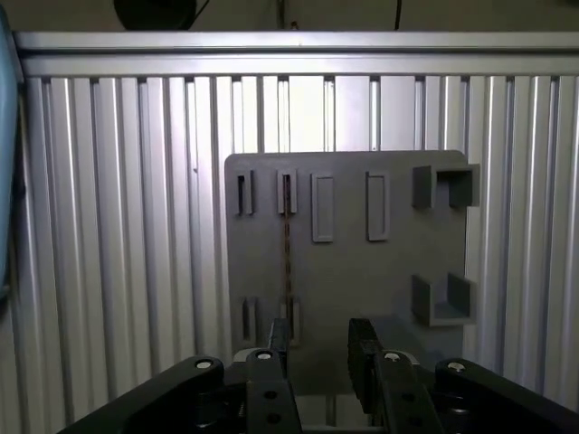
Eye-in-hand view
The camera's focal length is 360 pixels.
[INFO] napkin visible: no
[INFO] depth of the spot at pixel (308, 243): 0.306 meters
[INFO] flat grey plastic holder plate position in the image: (362, 271)
